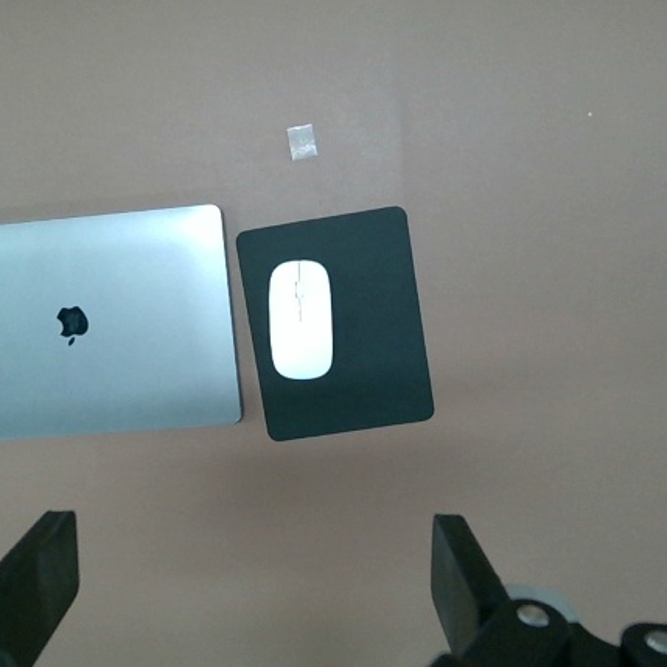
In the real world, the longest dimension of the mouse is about 112 millimetres.
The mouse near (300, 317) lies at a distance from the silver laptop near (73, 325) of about 219 millimetres.
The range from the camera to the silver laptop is 578 millimetres.
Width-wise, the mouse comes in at 58 millimetres.
